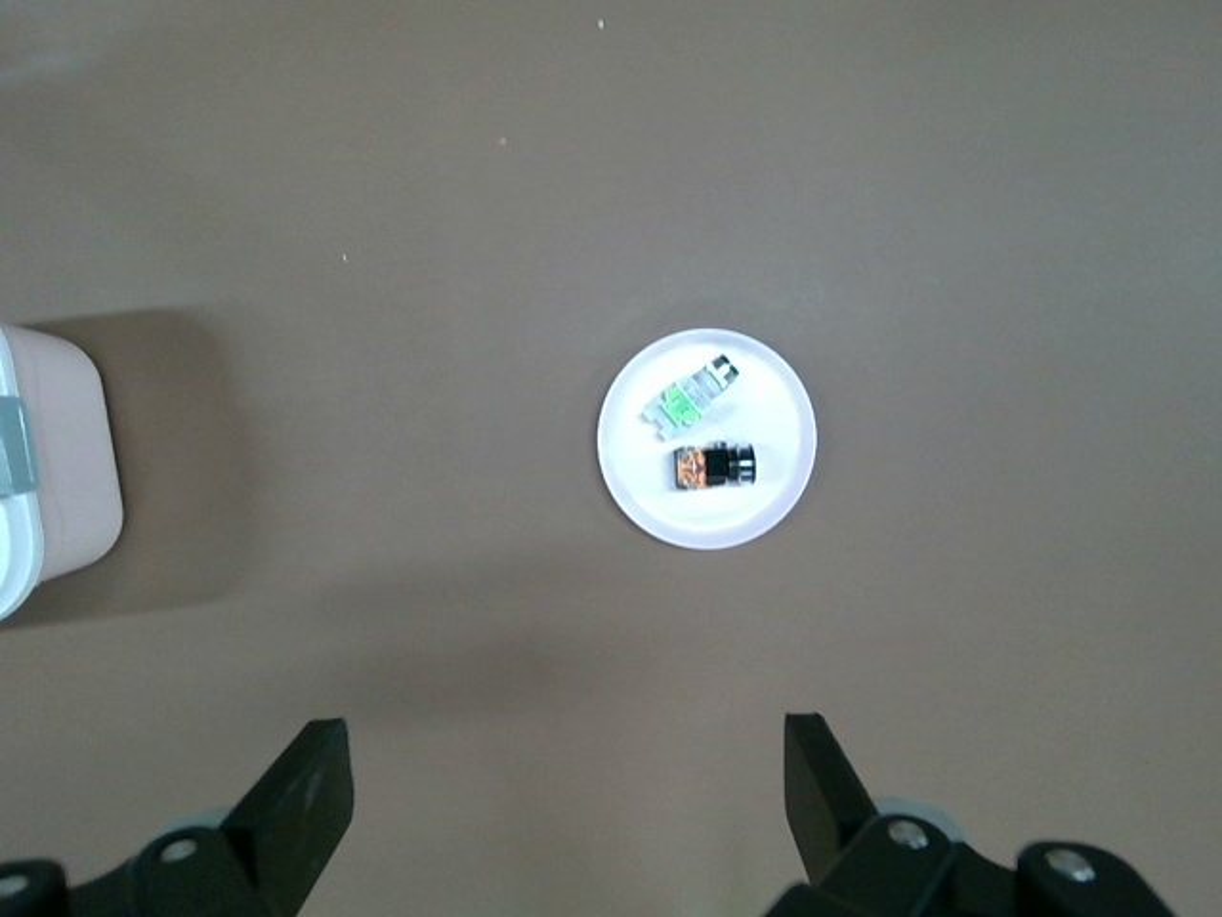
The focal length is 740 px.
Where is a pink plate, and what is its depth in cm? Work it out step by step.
Pixel: (652, 503)
Edges: (596, 439), (816, 439)
Apparent size = 816 - 596 = 220 px
Real size ≈ 18.6 cm
Depth = focal length × real size / apparent size = 740 × 18.6 / 220 = 62.6 cm
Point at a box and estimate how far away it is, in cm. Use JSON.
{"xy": [60, 461], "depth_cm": 54.5}
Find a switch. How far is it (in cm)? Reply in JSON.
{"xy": [716, 469], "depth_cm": 61.3}
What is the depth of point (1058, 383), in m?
0.639
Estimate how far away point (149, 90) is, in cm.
62.4
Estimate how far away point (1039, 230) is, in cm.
63.3
